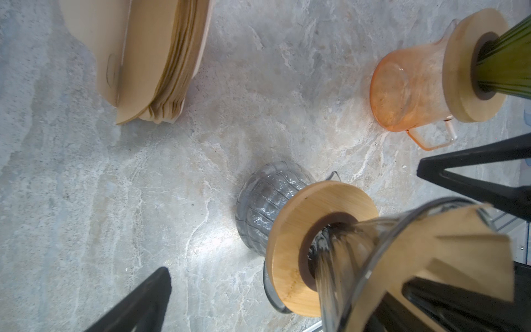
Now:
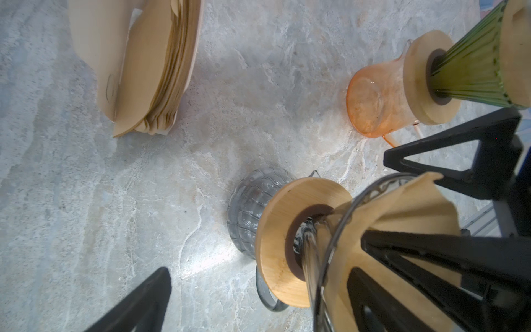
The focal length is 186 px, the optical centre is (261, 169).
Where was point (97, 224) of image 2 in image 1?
[102, 215]
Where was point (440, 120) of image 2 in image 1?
[479, 118]
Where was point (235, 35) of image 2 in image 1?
[250, 9]
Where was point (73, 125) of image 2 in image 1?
[73, 109]
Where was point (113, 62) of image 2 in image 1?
[113, 39]
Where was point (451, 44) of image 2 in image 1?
[507, 27]
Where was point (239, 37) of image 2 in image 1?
[254, 12]
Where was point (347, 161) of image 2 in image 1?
[365, 156]
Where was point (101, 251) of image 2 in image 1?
[108, 242]
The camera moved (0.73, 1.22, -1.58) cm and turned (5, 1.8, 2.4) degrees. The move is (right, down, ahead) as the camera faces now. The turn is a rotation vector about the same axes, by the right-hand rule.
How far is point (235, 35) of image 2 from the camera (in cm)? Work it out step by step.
In image 1: (250, 9)
Lens distortion: small, but non-square pixels can throw off triangulation
Estimated depth ≈ 23.4 cm
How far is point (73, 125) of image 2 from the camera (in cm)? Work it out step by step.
In image 1: (73, 109)
Lens distortion: small
Corrected for the turn = (73, 109) rotated by (-5, -1.8, -2.4) degrees = (63, 133)
Shift in x = 63 − 73 = -10 px
Pixels from centre = 63 − 261 = -198 px
Depth = (focal length × move right − pixels from centre × move ahead) ÷ shift = (186 × 0.73 − (-198) × (-1.58)) ÷ (-10) = (135.78 − 312.84) ÷ (-10) = -177.06 ÷ (-10) = 17.7 cm
